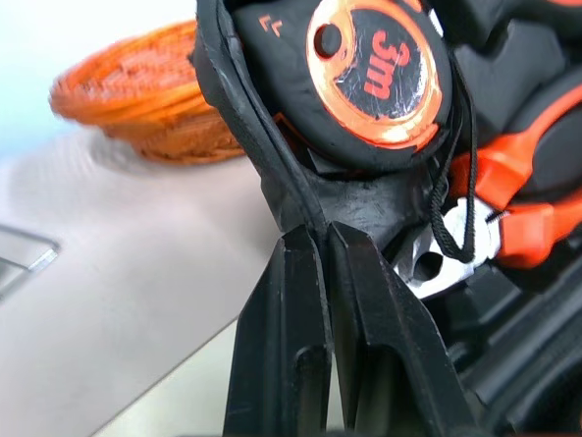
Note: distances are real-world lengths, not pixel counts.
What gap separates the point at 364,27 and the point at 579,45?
0.267 ft

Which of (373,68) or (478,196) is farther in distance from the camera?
(478,196)

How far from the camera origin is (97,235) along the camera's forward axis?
23.2 centimetres

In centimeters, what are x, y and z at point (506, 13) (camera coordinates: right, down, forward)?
(6.3, -6.0, 11.1)

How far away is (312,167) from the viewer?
99mm

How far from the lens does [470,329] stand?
4.40 inches

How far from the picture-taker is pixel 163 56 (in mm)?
353

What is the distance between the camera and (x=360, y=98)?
0.095m

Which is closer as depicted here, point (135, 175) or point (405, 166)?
point (405, 166)

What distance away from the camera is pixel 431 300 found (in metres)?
0.114

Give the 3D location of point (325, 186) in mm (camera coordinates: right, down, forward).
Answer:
(9, -9, 104)

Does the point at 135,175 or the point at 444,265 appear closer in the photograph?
the point at 444,265

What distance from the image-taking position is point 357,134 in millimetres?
94

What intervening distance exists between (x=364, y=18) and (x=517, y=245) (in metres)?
0.078

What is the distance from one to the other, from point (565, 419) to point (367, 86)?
0.104 meters

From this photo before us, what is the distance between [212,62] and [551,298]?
0.119 m

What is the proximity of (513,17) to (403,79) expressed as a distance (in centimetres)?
4.8

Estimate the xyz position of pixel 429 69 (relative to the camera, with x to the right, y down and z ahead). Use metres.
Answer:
(0.036, -0.039, 0.100)

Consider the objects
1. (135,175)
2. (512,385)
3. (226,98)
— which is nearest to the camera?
(226,98)

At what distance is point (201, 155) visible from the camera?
0.267 m

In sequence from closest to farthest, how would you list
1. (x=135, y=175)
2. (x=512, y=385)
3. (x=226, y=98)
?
1. (x=226, y=98)
2. (x=512, y=385)
3. (x=135, y=175)

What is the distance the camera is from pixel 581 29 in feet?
0.397

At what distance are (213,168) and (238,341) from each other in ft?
0.715
